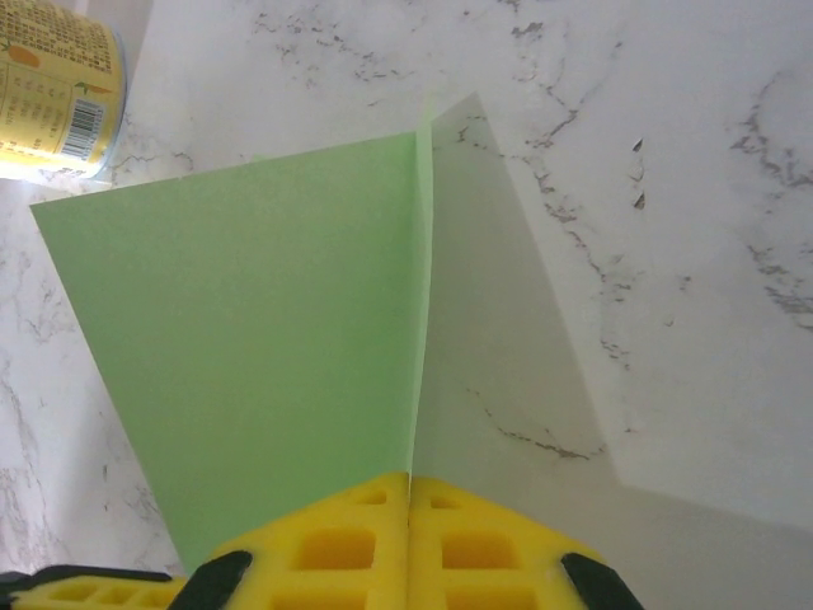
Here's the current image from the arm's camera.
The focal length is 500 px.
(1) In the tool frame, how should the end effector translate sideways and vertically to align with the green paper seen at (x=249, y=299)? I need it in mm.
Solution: The sideways and vertical offset from the gripper's axis to the green paper seen at (x=249, y=299) is 39 mm to the left and 23 mm up.
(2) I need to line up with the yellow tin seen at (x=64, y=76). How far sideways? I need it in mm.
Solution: It's 146 mm to the left.
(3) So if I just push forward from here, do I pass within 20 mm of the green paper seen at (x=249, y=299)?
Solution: No.
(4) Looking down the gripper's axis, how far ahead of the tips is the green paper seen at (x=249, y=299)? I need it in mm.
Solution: Close to 42 mm.
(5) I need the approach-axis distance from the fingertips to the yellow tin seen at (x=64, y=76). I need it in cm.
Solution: The yellow tin seen at (x=64, y=76) is 15.9 cm ahead.
